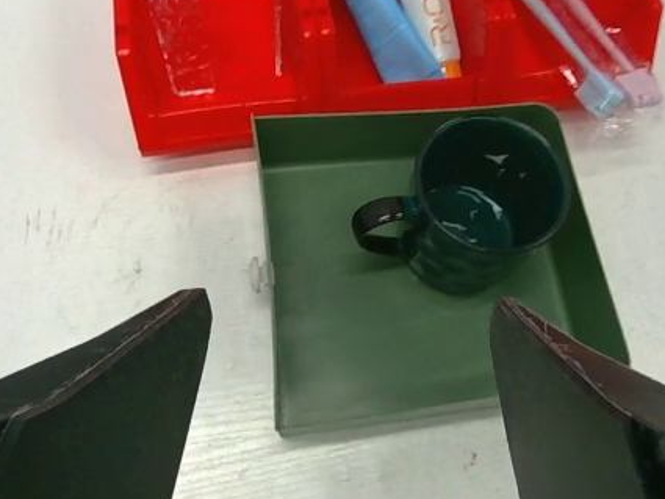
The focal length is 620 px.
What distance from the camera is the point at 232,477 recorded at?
1.160ft

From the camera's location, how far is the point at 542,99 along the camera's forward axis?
1.400 ft

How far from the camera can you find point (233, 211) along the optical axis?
41.5 cm

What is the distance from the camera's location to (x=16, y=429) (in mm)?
74

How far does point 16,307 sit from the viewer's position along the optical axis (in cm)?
38.3

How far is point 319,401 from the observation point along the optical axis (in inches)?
14.55

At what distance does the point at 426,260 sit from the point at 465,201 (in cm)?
6.9

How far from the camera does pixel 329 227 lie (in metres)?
0.414

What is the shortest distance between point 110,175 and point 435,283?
228 mm

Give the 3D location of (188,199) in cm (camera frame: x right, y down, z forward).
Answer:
(-9.6, -3.4, 41.6)

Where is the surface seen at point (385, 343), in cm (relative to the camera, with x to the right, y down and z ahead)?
(3.4, 5.9, 38.6)

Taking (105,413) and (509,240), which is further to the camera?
(509,240)

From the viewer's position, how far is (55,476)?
8.2 cm

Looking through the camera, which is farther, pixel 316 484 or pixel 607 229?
pixel 607 229

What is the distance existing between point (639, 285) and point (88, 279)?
1.194 feet

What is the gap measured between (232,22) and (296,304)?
0.742 ft

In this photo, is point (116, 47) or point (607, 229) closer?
point (116, 47)

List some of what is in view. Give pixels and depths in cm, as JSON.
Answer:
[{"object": "green box", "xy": [324, 379], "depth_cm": 37.5}, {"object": "red bin", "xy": [208, 122], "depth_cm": 39.6}]
